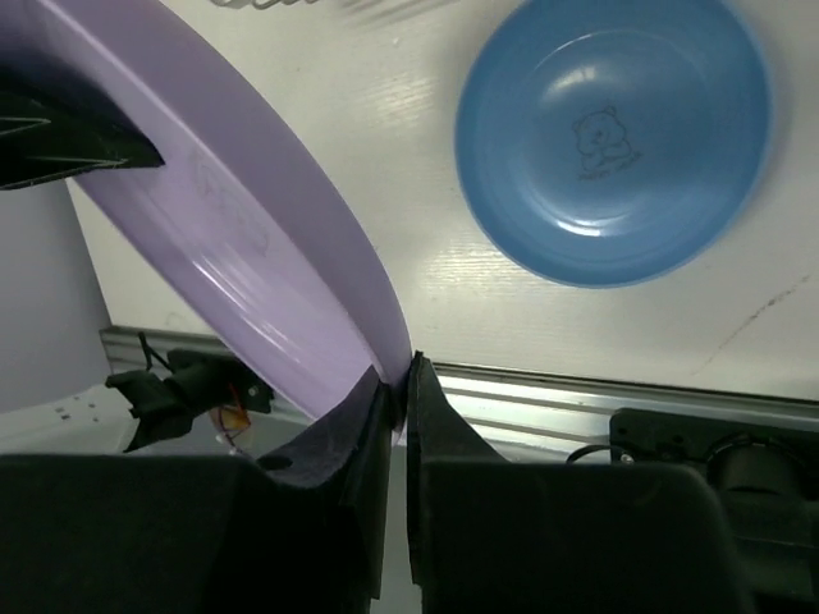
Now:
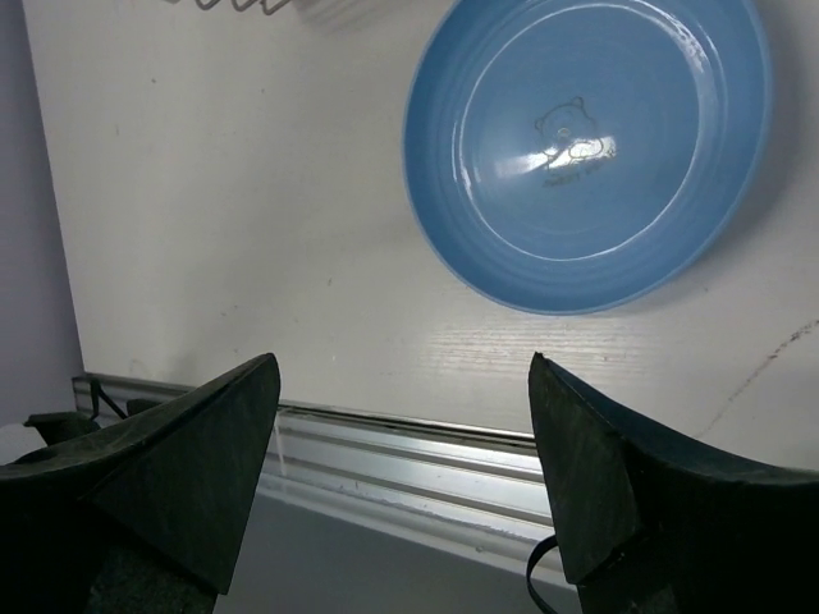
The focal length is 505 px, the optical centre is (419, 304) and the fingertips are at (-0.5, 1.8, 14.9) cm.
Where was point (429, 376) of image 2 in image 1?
[471, 328]
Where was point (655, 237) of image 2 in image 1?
[671, 225]
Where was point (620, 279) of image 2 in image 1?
[641, 259]
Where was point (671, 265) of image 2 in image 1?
[684, 251]
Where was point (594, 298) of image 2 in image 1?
[620, 274]
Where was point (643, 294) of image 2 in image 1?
[660, 275]
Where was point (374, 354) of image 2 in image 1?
[420, 311]
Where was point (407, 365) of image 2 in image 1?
[451, 319]
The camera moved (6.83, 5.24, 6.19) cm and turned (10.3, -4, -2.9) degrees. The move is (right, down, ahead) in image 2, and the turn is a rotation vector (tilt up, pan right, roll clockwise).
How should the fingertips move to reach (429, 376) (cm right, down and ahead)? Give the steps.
Same point in image 1: (471, 328)
Lens distortion: small
Corrected for the turn = (471, 328) rotated by (-10.3, 4, 2.9) degrees = (505, 425)
Disparity in x = 505 - 429 = 76 px
Pixels from centre = 505 - 419 = 86 px
Depth = (focal length · move right - pixels from centre · move ahead) / disparity = (505 · 6.83 - 86 · 6.19) / 76 = (3449.15 - 532.34) / 76 = 2916.81 / 76 = 38.4 cm
Right of the camera = (x - centre x) · depth / focal length = (429 - 419) · 38.4 / 505 = 0.8 cm
Down from the camera = (y - centre y) · depth / focal length = (376 - 304) · 38.4 / 505 = 5.5 cm
Offset = (right, down, depth) - fingertips = (0.8, 5.5, 38.4) - (-0.5, 1.8, 14.9) = (1.3, 3.7, 23.5) cm
If I closed now, would that point be between the fingertips? no
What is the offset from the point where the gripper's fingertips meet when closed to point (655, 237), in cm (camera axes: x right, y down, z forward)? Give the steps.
Same point in image 1: (671, 225)
Lens distortion: small
Corrected for the turn = (671, 225) rotated by (-10.3, 4, 2.9) degrees = (715, 329)
Disparity in y = 329 - 237 = 92 px
Pixels from centre = 329 - 304 = 25 px
Depth = (focal length · move down - pixels from centre · move ahead) / disparity = (505 · 5.24 - 25 · 6.19) / 92 = (2646.2 - 154.75) / 92 = 2491.45 / 92 = 27.1 cm
Right of the camera = (x - centre x) · depth / focal length = (655 - 419) · 27.1 / 505 = 12.7 cm
Down from the camera = (y - centre y) · depth / focal length = (237 - 304) · 27.1 / 505 = -3.6 cm
Offset = (right, down, depth) - fingertips = (12.7, -3.6, 27.1) - (-0.5, 1.8, 14.9) = (13.2, -5.4, 12.2) cm
If I closed now, would that point be between the fingertips? no
